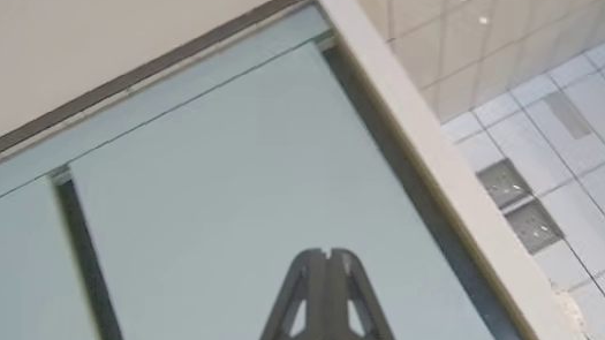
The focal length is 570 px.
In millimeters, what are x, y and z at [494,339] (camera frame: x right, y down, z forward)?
(190, 168, 544)

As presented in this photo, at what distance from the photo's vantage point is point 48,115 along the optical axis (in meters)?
0.801

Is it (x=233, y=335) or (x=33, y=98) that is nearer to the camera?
(x=233, y=335)

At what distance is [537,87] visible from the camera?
1207 millimetres

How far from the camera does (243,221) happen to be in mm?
675

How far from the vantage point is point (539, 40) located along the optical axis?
110.1 centimetres

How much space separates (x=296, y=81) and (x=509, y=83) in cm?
64.1

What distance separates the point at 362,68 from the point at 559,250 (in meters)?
0.622

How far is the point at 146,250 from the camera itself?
2.255 ft

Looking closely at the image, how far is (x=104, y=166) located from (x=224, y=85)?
19.1 centimetres

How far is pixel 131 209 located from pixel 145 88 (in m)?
0.185

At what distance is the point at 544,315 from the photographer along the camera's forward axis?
1.672ft

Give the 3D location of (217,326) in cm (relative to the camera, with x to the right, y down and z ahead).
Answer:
(-9.4, 17.4, 62.3)

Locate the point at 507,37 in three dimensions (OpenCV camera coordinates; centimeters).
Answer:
(38.9, -25.1, 105.4)

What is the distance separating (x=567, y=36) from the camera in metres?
1.121

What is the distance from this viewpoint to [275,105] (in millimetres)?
738

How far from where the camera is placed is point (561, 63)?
1.211m

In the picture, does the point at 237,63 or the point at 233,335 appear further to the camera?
the point at 237,63

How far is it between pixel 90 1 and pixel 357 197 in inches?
15.68

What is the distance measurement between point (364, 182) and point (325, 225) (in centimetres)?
6.8
